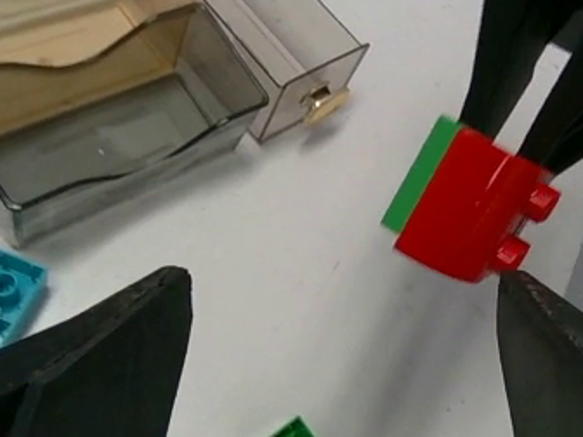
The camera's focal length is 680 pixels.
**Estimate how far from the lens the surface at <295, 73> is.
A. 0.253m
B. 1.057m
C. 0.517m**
C

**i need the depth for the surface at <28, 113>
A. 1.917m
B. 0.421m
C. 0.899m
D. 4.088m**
B

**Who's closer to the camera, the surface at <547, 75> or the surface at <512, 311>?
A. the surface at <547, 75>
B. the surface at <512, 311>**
B

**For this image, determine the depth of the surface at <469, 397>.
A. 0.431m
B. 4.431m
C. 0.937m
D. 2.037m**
A

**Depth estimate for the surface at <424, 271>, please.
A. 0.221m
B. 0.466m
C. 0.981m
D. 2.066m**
B

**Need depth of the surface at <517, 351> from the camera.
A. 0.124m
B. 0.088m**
A

